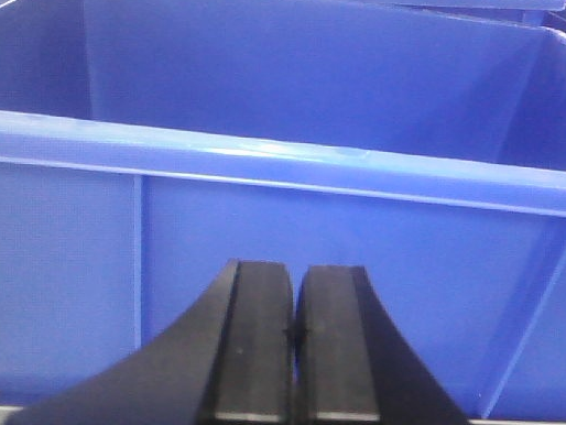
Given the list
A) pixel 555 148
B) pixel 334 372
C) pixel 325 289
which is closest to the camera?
pixel 334 372

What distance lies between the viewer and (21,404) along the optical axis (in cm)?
31.7

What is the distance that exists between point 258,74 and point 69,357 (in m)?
0.333

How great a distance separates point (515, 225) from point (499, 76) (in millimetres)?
336

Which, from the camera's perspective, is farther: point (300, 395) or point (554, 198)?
point (554, 198)

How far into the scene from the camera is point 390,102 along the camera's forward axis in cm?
54.7

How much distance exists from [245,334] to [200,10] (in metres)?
0.477

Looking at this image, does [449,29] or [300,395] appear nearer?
[300,395]

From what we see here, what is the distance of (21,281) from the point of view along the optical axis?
27.0 cm

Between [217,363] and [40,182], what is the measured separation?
7.32 inches

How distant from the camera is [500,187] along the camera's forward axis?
238 mm

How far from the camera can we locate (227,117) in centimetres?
54.5

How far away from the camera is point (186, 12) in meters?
0.512

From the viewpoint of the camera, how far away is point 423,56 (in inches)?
20.86

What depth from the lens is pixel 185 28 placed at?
1.701 ft

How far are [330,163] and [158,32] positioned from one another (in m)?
0.364

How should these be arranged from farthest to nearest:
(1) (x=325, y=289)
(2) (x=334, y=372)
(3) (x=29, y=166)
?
(3) (x=29, y=166) → (1) (x=325, y=289) → (2) (x=334, y=372)

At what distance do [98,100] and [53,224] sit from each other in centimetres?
32.6

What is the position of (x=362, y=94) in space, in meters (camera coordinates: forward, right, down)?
(0.543, 0.081, -0.120)

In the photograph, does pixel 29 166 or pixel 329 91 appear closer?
pixel 29 166

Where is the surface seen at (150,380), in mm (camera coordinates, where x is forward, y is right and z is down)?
(73, -17, 22)

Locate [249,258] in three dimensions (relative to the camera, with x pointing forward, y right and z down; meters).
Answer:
(0.267, -0.016, 0.022)

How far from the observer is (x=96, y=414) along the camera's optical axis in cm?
6.2
